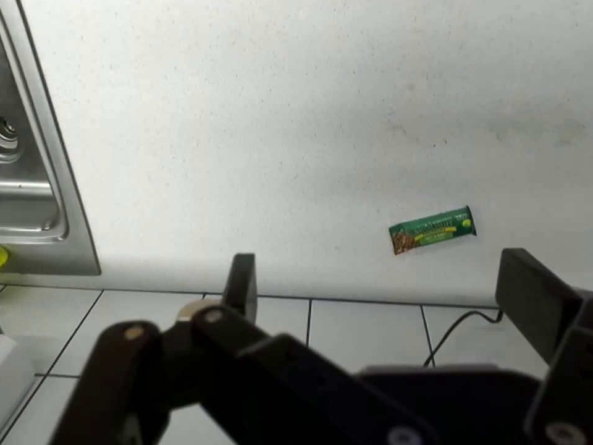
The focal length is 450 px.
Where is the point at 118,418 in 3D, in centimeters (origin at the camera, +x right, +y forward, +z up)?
(-3.2, 8.0, -3.5)

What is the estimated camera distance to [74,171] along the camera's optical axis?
2.441 ft

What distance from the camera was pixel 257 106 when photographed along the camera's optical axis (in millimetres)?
659

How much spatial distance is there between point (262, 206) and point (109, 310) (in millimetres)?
354

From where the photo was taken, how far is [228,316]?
11.4 centimetres

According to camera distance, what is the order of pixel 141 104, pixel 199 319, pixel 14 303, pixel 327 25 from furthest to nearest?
pixel 14 303
pixel 141 104
pixel 327 25
pixel 199 319

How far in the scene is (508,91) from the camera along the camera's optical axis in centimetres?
61.8

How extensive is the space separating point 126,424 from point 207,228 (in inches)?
28.04

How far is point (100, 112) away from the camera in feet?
2.247

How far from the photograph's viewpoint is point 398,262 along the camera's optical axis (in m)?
0.789

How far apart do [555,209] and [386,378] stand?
2.394 ft

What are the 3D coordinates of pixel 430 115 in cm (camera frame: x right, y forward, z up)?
(19.2, 64.4, 15.2)

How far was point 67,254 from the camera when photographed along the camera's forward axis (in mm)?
836

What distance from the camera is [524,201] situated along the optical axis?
706 mm

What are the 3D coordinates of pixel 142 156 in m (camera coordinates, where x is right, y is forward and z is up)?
(-0.247, 0.718, 0.106)

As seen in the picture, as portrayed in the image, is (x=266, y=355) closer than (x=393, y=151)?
Yes

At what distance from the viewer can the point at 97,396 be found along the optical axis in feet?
0.279

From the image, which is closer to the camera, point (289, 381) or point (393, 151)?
point (289, 381)

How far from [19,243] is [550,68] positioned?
0.916 m

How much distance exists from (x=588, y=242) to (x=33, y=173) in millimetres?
1013

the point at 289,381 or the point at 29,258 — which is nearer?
the point at 289,381

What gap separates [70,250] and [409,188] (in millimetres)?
617

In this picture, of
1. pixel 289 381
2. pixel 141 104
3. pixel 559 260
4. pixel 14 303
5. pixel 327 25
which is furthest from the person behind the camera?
pixel 14 303
